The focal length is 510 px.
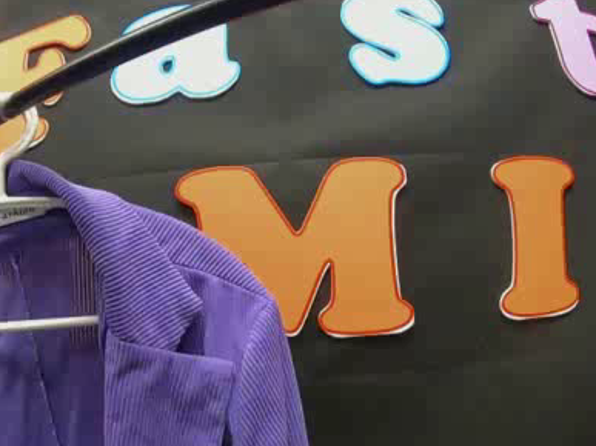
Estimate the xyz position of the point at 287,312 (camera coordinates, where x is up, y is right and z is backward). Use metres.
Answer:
(-0.159, -0.016, -0.755)

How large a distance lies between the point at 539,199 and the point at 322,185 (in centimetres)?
39.2

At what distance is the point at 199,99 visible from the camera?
0.812 m

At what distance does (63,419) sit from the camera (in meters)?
0.320

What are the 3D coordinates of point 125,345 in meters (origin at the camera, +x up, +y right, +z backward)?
(-0.090, -0.113, -0.300)

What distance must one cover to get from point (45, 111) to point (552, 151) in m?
0.927

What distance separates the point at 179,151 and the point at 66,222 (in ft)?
1.571

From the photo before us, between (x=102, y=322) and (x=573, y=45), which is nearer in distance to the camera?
(x=102, y=322)

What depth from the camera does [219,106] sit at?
81.2 cm

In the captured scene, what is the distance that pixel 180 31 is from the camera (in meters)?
0.257

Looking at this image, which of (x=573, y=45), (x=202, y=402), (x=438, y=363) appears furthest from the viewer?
(x=573, y=45)

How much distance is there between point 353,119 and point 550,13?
0.568 metres

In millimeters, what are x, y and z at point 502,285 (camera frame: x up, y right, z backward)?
(-109, 350, -780)

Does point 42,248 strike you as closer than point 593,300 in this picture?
Yes

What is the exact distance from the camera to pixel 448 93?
833mm

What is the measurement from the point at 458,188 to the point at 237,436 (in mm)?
633

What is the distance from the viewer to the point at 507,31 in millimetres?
862

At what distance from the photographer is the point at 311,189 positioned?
2.592ft

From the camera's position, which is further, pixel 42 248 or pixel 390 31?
pixel 390 31

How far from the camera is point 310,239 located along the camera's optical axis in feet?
2.544

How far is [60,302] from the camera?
1.073 ft

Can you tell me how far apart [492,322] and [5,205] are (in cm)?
73.7

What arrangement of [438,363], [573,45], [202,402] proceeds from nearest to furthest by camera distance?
[202,402] → [438,363] → [573,45]
